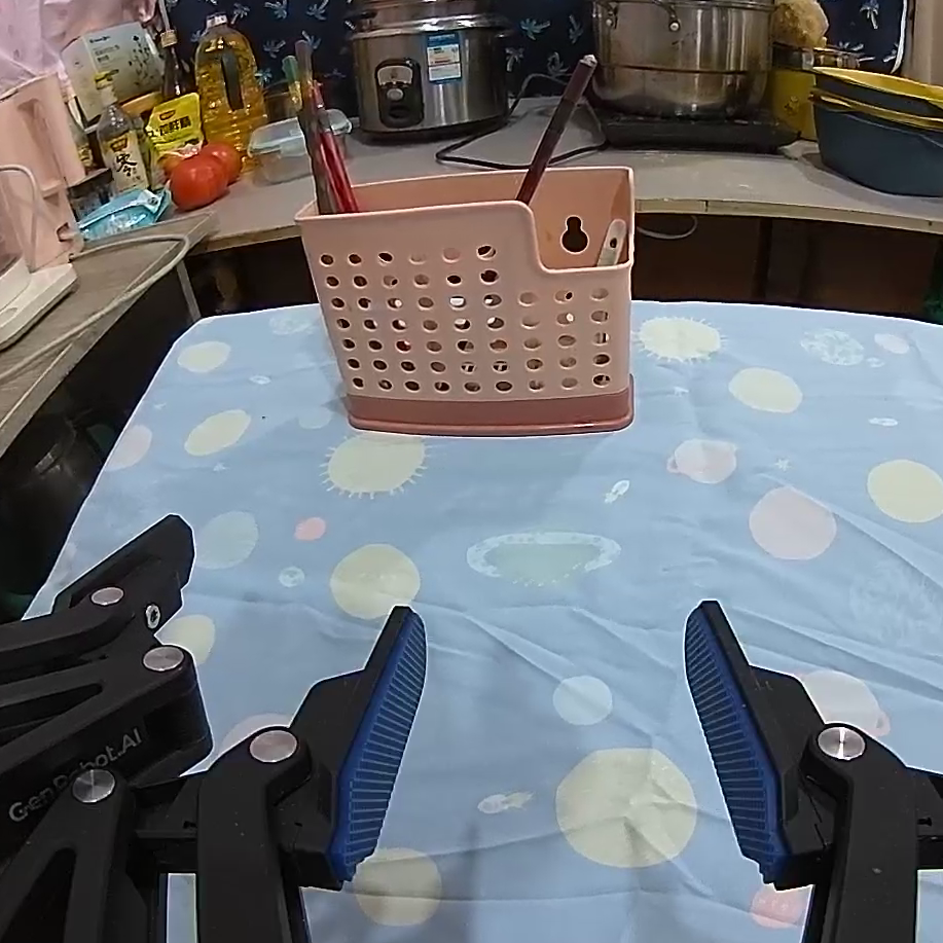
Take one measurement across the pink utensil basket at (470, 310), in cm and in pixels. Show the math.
Real size ≈ 16.0 cm
Opposite edges: (464, 177), (474, 435)
Size in the image = √((474 - 464)² + (435 - 177)²) = 258 px
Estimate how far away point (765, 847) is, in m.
0.06
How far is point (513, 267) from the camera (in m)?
0.33
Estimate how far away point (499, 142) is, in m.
0.84
